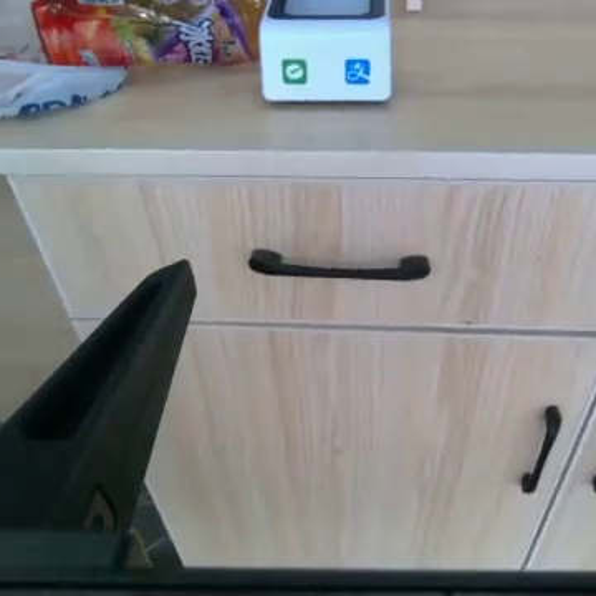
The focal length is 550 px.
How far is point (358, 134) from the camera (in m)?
0.388
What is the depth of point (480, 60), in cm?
51.4
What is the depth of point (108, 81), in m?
0.444
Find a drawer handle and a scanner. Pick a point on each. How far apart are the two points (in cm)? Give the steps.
Drawer handle: at (338, 269), depth ~ 41.9 cm
Scanner: at (325, 50), depth ~ 39.4 cm
Gap across the image ~ 15.8 cm
Depth gap = 41.9 - 39.4 = 2.5 cm
Distance = sqrt(gap across the image**2 + depth gap**2) = sqrt(15.8**2 + 2.5**2) = 16.0 cm
